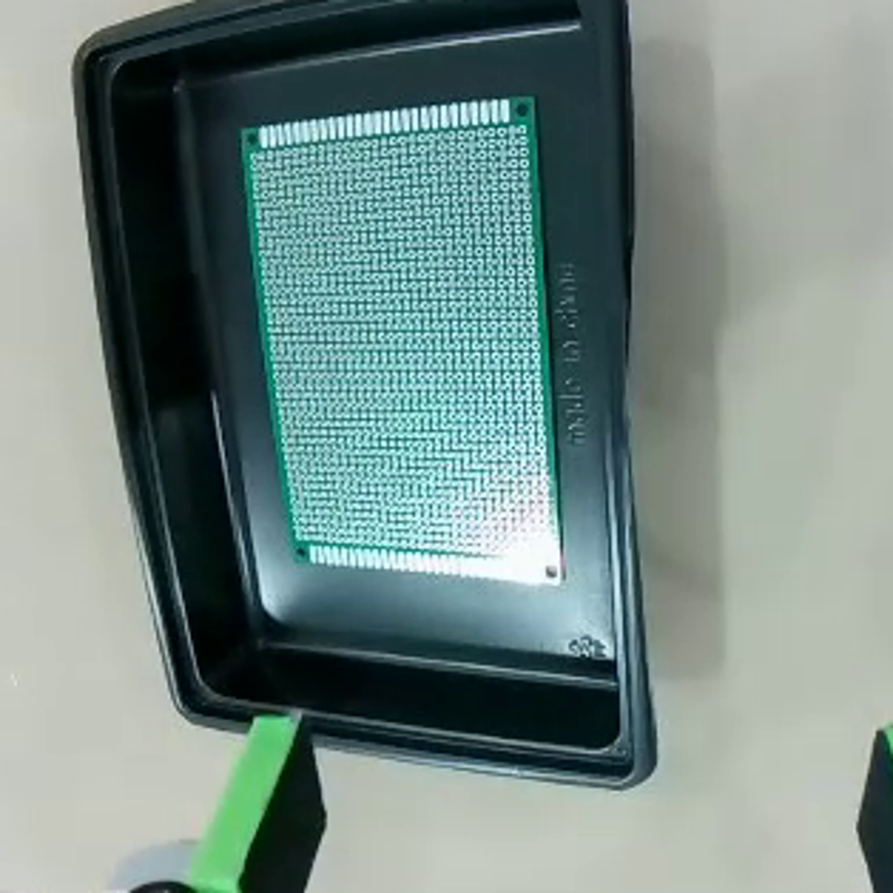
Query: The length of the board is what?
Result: 0.119m
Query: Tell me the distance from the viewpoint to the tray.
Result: 0.249m
